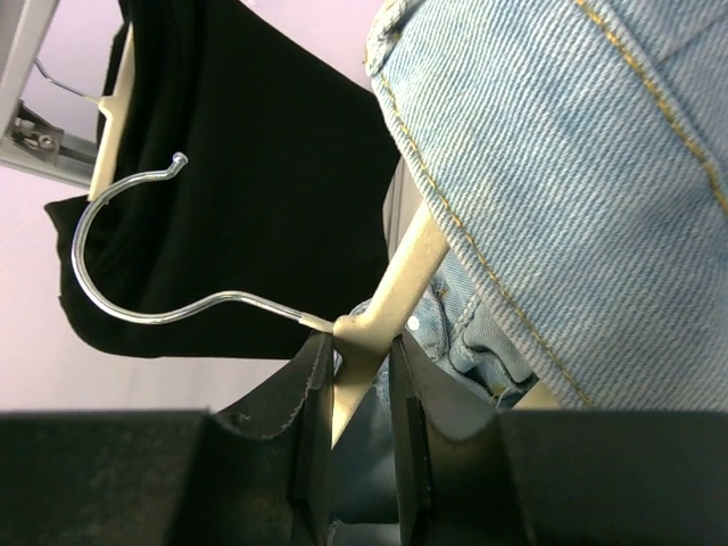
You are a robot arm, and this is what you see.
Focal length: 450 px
- camera-to-surface at (342,27) distance: 689 millimeters
- depth of the surface at (380,30): 97 millimeters
- camera-to-surface at (564,196) distance: 88 millimeters
- the surface at (654,195) depth value: 85 millimeters
